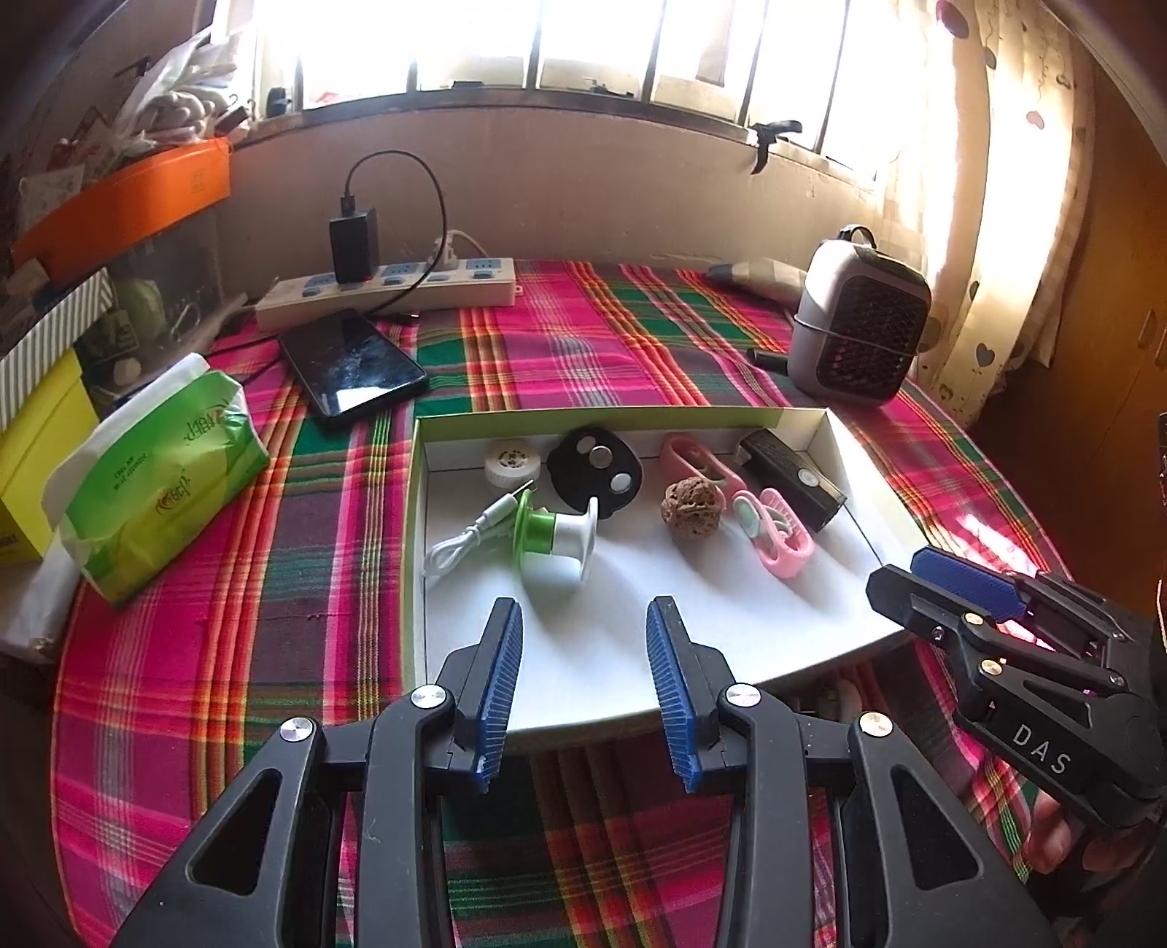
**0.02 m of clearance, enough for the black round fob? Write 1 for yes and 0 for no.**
0

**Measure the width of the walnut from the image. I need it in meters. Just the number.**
0.028

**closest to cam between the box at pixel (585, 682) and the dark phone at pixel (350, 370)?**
box

